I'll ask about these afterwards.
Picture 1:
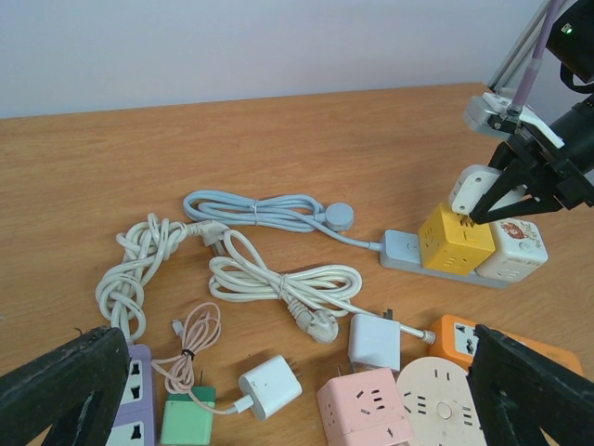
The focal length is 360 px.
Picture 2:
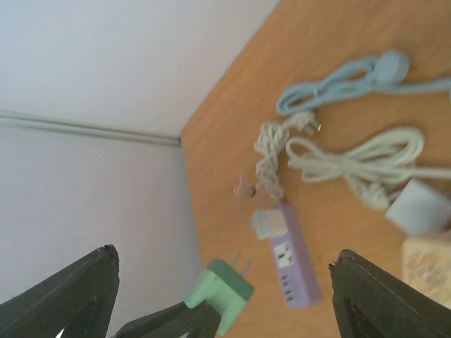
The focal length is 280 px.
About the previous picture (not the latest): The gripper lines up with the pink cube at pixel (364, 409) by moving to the right.
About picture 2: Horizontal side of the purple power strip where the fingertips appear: left
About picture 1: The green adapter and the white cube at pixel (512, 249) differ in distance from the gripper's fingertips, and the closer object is the green adapter.
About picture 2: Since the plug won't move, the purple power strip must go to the left in the image to meet it.
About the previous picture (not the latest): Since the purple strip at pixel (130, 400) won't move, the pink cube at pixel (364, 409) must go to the left in the image to meet it.
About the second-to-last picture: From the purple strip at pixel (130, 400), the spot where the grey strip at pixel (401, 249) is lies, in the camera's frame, 269 mm to the right, 113 mm up and 152 mm forward.
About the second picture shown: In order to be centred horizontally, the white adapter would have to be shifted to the left.
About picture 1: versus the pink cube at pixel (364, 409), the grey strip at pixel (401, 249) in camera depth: farther
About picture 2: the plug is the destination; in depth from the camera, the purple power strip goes closer
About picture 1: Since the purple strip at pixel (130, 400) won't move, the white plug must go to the left in the image to meet it.
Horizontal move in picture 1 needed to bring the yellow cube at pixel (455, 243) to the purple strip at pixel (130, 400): left.
